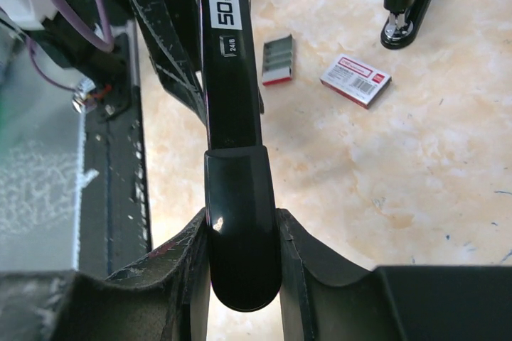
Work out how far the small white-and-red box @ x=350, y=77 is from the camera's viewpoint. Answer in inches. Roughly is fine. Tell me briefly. Along the camera's viewing axis, the small white-and-red box @ x=350, y=77 is 13 inches out.
